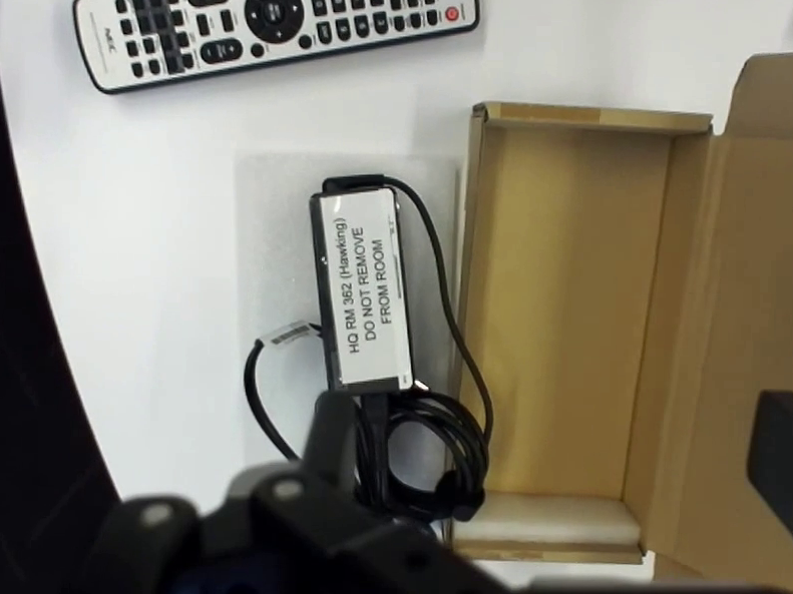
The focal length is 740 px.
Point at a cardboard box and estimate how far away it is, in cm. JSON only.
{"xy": [708, 288], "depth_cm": 39.1}
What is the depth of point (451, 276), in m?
0.43
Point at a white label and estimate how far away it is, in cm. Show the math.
Position in the image: (360, 215)
Opposite edges: (356, 193), (374, 380)
Span in the image = √((374 − 356)² + (380 − 193)²) = 188 px
True span ≈ 10.2 cm
Distance from the camera = focal length × true span / span in the image = 740 × 10.2 / 188 = 40.1 cm
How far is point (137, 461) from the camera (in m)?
0.45
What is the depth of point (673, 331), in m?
0.42
